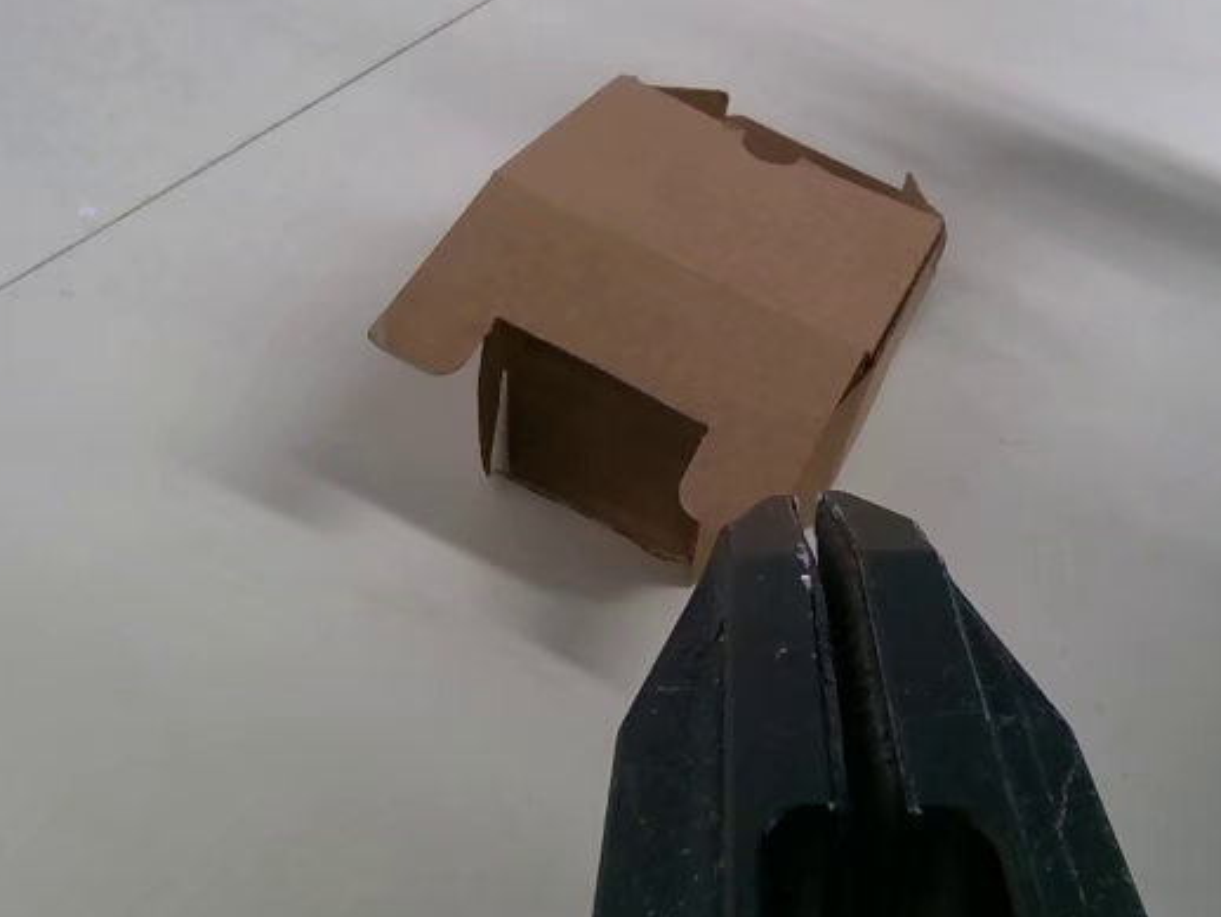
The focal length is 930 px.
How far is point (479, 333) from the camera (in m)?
0.20
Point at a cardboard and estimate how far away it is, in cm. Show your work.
Position in the image: (682, 288)
Edges: (466, 210), (865, 407)
Size in pixels = sqrt((865 - 466)^2 + (407 - 210)^2) = 445 px
Physical size: about 10.7 cm
Depth = focal length * physical size / size in pixels = 930 * 10.7 / 445 = 22.4 cm
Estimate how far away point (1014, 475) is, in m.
0.29
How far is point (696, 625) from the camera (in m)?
0.07
